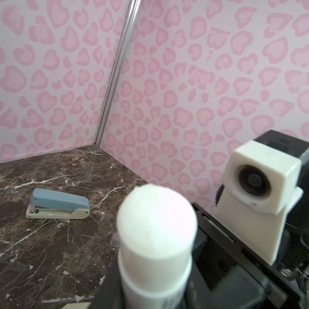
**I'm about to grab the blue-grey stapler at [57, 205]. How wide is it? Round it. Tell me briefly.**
Something like 7 centimetres.

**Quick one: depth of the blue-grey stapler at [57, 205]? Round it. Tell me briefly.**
About 45 centimetres.

